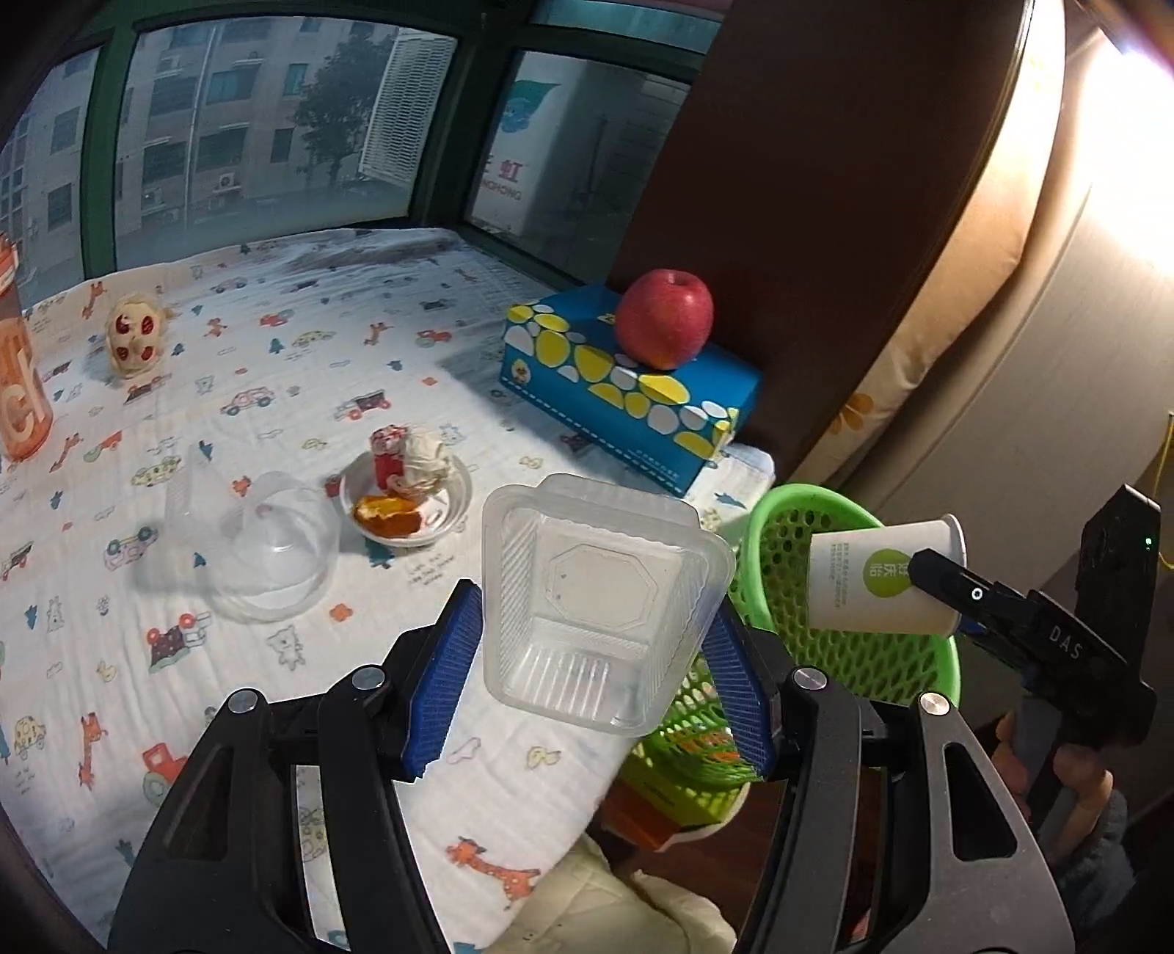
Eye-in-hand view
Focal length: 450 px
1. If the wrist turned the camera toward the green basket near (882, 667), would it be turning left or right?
right
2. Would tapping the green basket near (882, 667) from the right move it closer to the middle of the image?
yes
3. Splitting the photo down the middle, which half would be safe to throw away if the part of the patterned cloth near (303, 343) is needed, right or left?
right
